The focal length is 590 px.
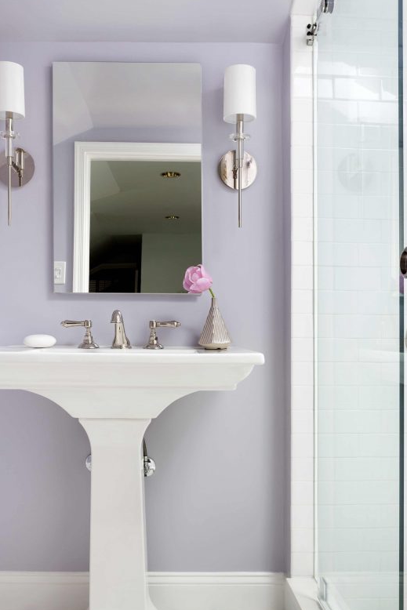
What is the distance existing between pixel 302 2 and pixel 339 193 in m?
0.73

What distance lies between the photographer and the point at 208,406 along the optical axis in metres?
1.97

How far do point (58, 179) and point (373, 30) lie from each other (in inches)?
42.0

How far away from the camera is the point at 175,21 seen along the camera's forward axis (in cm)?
198

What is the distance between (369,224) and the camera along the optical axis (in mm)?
1349

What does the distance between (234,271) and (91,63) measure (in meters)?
0.83

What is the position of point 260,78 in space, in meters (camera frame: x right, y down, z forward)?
(0.19, -0.75, 2.04)

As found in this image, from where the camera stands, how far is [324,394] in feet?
5.76

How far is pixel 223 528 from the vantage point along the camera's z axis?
1.94 meters

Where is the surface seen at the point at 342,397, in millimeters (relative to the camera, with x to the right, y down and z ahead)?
(363, 243, 1564)

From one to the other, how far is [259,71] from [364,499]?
4.65 feet

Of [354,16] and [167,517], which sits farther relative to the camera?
[167,517]

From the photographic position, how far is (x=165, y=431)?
1959 millimetres

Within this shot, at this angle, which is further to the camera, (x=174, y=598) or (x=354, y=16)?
(x=174, y=598)

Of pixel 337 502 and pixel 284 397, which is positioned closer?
pixel 337 502

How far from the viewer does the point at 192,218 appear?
6.46 ft

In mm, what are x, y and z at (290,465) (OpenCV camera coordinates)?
(279, 517, 1896)

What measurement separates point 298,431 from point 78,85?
1.34 m

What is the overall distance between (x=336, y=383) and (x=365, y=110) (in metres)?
0.69

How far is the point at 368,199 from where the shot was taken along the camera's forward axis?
1.36 meters

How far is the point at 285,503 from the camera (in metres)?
1.94
